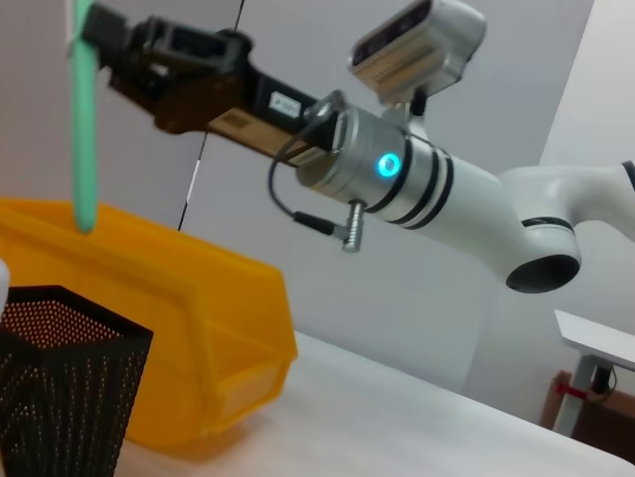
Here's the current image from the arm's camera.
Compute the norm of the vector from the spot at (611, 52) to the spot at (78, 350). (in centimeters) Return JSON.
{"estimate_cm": 250.3}
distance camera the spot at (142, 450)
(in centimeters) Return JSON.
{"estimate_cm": 47.3}
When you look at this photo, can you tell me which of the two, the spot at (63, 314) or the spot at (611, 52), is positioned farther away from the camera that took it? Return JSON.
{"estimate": "spot at (611, 52)"}
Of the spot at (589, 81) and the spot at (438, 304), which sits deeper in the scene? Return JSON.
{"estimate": "spot at (589, 81)"}
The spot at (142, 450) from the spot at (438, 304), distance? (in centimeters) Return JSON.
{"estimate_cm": 46.0}
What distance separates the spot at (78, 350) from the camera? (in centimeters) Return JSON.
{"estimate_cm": 32.0}
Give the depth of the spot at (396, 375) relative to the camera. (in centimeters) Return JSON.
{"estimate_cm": 81.4}
